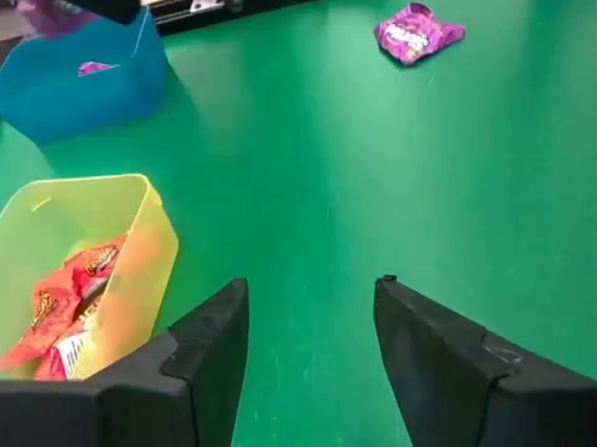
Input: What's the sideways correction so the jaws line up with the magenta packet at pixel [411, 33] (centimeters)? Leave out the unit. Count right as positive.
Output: 12.3
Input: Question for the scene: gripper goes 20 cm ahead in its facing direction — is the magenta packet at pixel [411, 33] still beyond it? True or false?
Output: true
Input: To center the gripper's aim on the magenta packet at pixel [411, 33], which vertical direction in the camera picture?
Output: up
